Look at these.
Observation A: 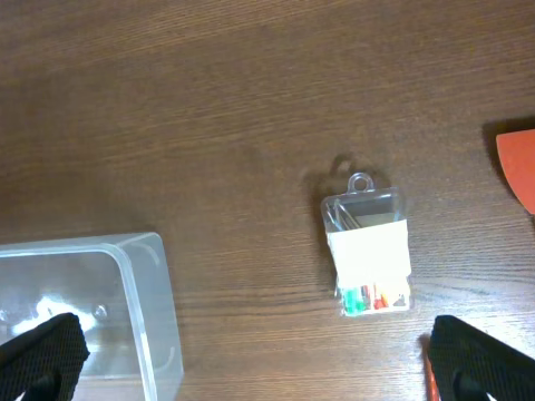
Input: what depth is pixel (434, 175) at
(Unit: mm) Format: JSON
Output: {"answer_mm": 328}
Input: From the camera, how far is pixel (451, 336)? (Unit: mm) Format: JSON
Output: {"answer_mm": 87}
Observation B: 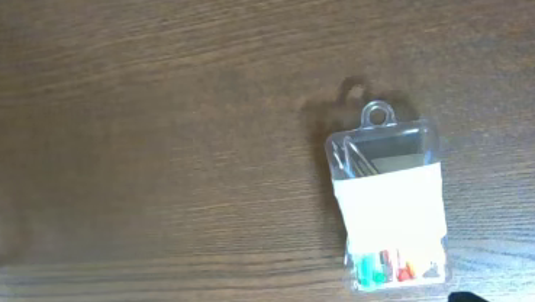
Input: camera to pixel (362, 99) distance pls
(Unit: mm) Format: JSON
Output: {"answer_mm": 335}
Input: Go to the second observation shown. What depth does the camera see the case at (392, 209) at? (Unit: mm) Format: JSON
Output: {"answer_mm": 311}
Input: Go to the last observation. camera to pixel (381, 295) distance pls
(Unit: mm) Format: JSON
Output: {"answer_mm": 357}
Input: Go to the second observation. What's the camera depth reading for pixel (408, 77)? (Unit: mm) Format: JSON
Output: {"answer_mm": 331}
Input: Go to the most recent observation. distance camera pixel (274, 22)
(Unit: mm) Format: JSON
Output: {"answer_mm": 332}
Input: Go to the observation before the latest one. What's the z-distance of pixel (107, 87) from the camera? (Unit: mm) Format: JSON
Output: {"answer_mm": 348}
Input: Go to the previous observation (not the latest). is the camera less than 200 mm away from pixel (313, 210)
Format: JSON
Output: {"answer": false}
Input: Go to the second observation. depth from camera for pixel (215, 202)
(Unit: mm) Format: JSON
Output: {"answer_mm": 354}
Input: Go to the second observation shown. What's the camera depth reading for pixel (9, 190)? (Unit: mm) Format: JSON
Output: {"answer_mm": 365}
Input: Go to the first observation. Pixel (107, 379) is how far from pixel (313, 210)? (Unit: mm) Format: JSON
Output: {"answer_mm": 294}
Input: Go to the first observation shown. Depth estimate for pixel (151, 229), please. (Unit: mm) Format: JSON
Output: {"answer_mm": 362}
